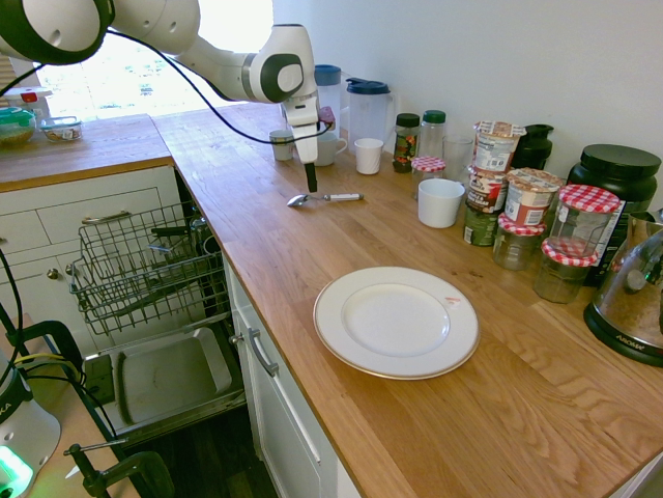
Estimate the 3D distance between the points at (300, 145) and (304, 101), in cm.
9.3
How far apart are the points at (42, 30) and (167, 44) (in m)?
0.198
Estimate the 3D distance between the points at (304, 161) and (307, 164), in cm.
4.4
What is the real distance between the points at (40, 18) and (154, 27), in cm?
17.3
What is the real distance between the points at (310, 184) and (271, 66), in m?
0.281
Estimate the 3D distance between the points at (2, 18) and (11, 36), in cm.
1.7
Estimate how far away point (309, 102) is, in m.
0.832
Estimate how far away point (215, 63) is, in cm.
76.0
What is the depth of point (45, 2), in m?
0.385
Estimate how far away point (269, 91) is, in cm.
73.6
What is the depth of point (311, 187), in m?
0.936
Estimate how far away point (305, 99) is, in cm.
82.7
